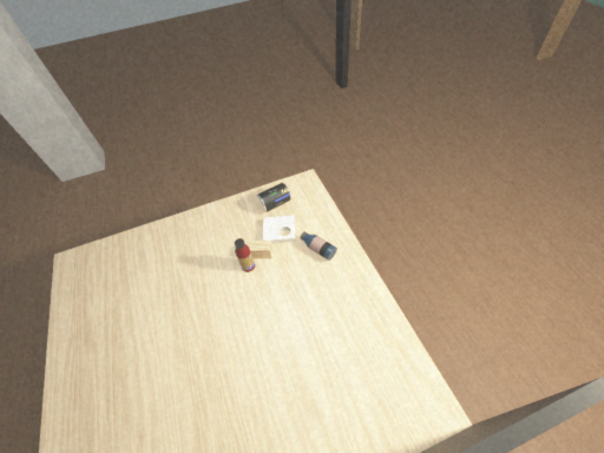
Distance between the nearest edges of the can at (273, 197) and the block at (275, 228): 2.3 cm
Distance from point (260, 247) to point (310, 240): 16.5 cm
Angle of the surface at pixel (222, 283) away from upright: 90°
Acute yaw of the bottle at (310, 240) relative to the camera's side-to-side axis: 39°
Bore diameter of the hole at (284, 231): 4.2 cm
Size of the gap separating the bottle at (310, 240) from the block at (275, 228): 1.7 cm
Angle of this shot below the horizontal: 53°
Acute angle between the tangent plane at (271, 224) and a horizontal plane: 0°
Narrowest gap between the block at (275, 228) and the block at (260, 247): 1.9 cm
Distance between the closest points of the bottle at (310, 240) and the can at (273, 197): 15.4 cm
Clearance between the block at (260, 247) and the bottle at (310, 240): 9.5 cm
